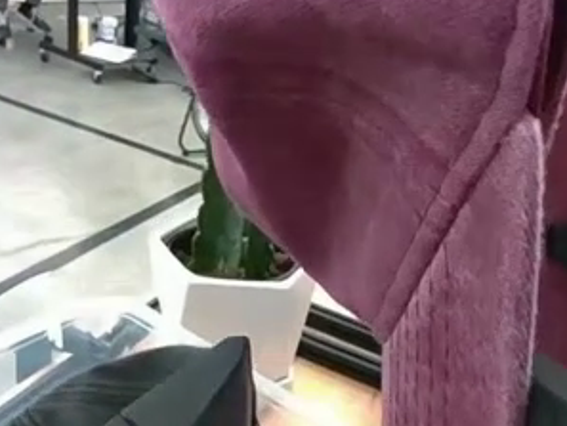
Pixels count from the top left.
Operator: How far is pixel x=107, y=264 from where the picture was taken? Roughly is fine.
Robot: Approx. 2418 millimetres
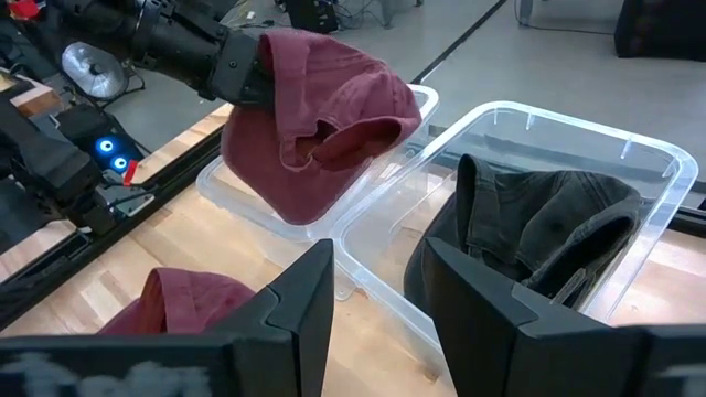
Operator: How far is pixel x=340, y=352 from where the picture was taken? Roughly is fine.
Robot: Approx. 378 millimetres
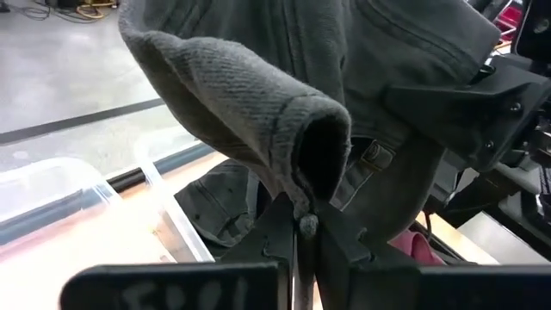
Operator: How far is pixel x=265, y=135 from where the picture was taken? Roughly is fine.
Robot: Approx. 84 millimetres
